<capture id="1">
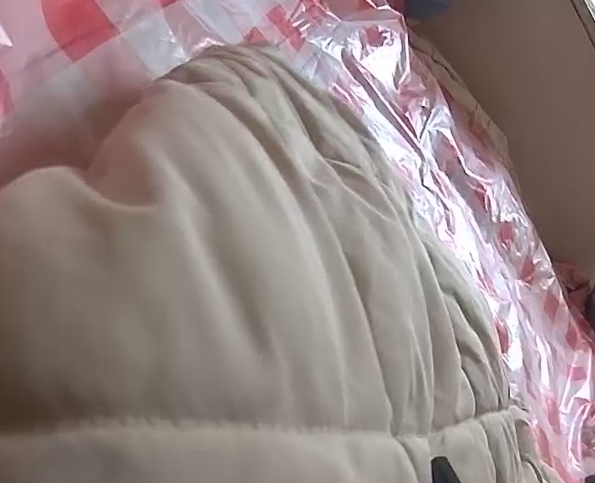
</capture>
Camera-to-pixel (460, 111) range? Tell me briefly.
The distance between the lens and pixel (460, 111) is 1003 mm.
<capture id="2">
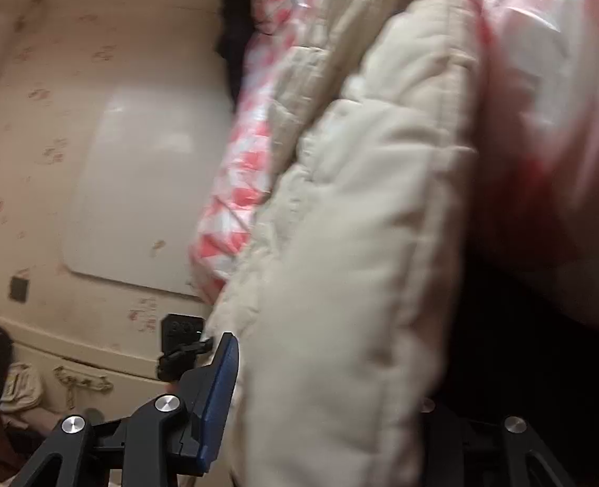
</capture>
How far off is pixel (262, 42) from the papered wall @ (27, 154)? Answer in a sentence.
The distance from the papered wall @ (27, 154) to pixel (262, 42) is 1008 mm.
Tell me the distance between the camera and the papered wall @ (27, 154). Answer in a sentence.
The camera sees the papered wall @ (27, 154) at a depth of 931 mm.
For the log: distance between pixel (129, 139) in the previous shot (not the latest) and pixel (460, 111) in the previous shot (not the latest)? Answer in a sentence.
The straight-line distance between pixel (129, 139) in the previous shot (not the latest) and pixel (460, 111) in the previous shot (not the latest) is 988 mm.
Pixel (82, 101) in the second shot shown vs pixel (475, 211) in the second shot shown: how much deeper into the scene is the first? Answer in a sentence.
With pixel (475, 211) in the second shot shown set to zero depth, pixel (82, 101) in the second shot shown sits at 889 mm.
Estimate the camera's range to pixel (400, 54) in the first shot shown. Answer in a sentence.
Pixel (400, 54) in the first shot shown sits 785 mm from the camera.
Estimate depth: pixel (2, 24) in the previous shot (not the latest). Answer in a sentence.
Pixel (2, 24) in the previous shot (not the latest) appears at a camera distance of 158 mm.
